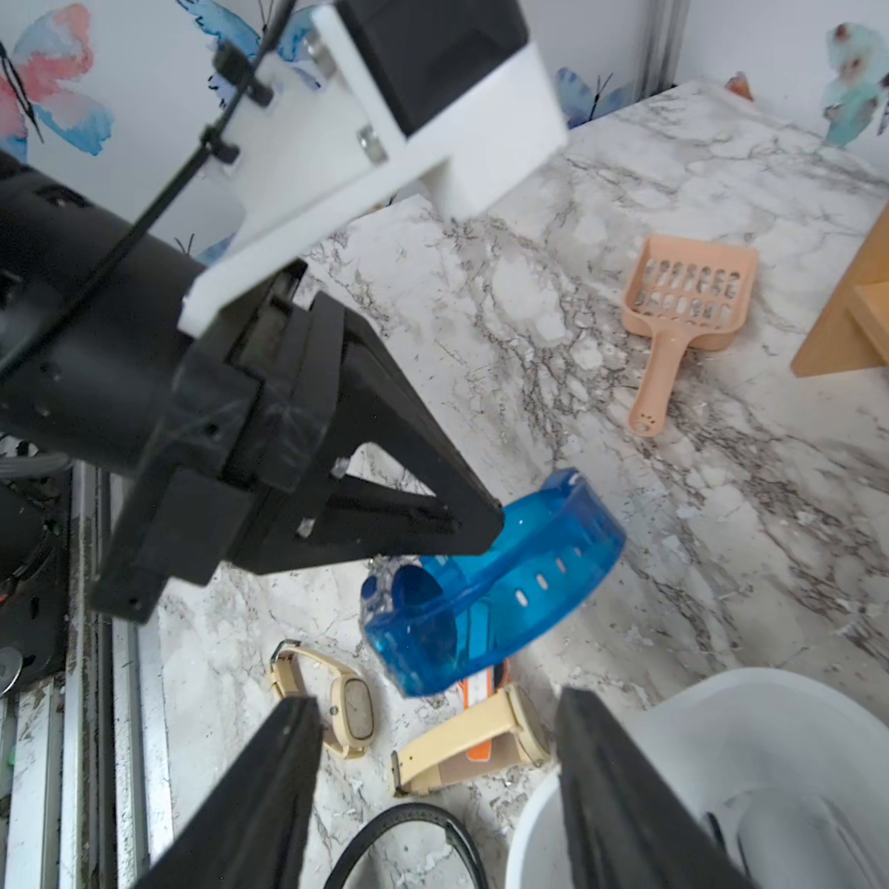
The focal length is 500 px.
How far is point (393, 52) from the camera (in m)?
0.085
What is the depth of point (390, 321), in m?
0.454
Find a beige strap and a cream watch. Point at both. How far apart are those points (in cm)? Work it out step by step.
Beige strap: at (431, 764), depth: about 23.8 cm
Cream watch: at (347, 738), depth: about 25.2 cm
Offset in the image plane: about 4.2 cm
Depth offset = 25.2 - 23.8 = 1.4 cm
Total distance = sqrt(offset in the image plane^2 + depth offset^2) = sqrt(4.2^2 + 1.4^2) = 4.4 cm
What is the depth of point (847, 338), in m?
0.324
